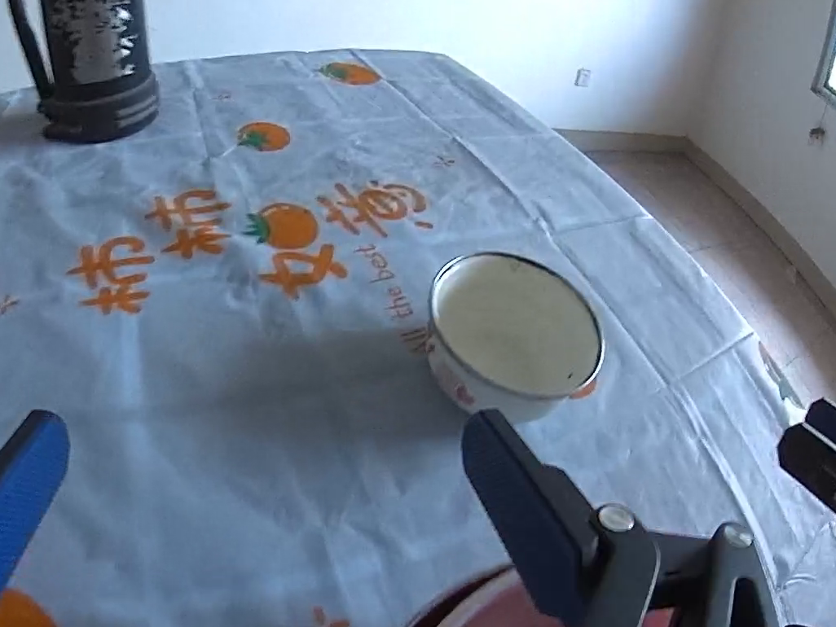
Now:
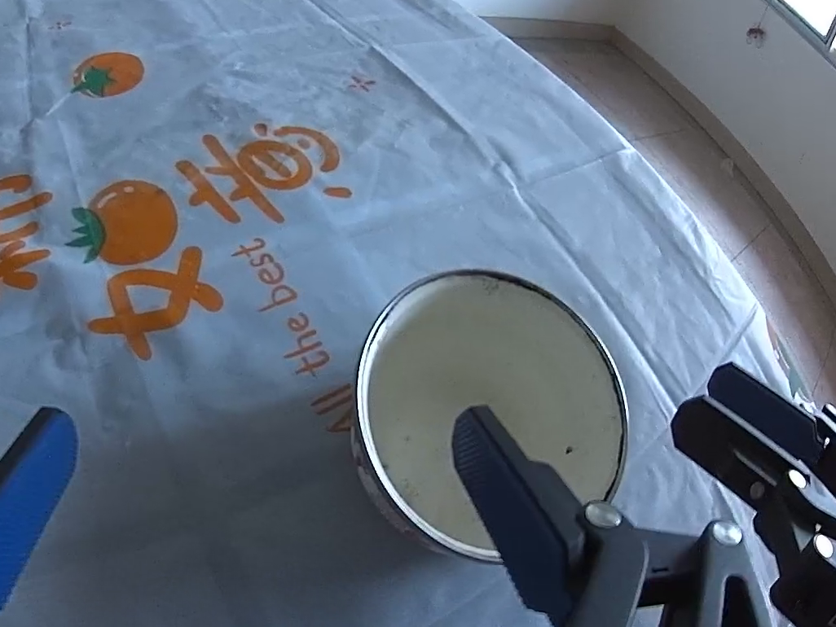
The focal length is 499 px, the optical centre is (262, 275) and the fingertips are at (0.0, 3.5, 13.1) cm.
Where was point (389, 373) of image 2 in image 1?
[451, 310]
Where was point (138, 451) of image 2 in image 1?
[287, 346]
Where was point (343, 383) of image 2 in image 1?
[421, 326]
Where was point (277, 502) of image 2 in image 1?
[375, 384]
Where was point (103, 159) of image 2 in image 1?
[266, 188]
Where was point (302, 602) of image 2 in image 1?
[387, 446]
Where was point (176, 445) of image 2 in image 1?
[312, 346]
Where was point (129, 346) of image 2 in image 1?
[285, 291]
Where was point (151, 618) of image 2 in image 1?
[281, 447]
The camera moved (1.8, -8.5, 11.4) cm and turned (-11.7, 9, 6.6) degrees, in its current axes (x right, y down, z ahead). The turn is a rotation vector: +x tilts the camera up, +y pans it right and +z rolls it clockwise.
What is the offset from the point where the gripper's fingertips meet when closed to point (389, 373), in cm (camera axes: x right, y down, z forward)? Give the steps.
Same point in image 1: (451, 310)
Lens distortion: small
Corrected for the turn = (451, 310) rotated by (11.7, -9, -6.6) degrees = (364, 191)
Shift in y = 191 - 373 = -182 px
Pixels from centre = 191 - 275 = -84 px
Depth = (focal length · move down - pixels from centre · move ahead) / shift = (499 · (-8.5) - (-84) · 11.4) / (-182) = (-4241.5 - (-957.6)) / (-182) = -3283.9 / (-182) = 18.0 cm
Right of the camera ≈ 4.8 cm
Down from the camera ≈ 3.7 cm
From the fingertips = (right, down, depth) - fingertips = (4.8, 3.7, 18.0) - (0.0, 3.5, 13.1) = (4.8, 0.2, 4.9) cm
Between the fingers? no
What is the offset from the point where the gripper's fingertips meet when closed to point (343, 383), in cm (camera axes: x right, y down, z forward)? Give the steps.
Same point in image 1: (421, 326)
Lens distortion: small
Corrected for the turn = (421, 326) rotated by (11.7, -9, -6.6) degrees = (337, 210)
Shift in y = 210 - 383 = -173 px
Pixels from centre = 210 - 275 = -65 px
Depth = (focal length · move down - pixels from centre · move ahead) / shift = (499 · (-8.5) - (-65) · 11.4) / (-173) = (-4241.5 - (-741)) / (-173) = -3500.5 / (-173) = 20.2 cm
Right of the camera ≈ 3.4 cm
Down from the camera ≈ 4.5 cm
From the fingertips = (right, down, depth) - fingertips = (3.4, 4.5, 20.2) - (0.0, 3.5, 13.1) = (3.4, 1.0, 7.1) cm
Between the fingers? no
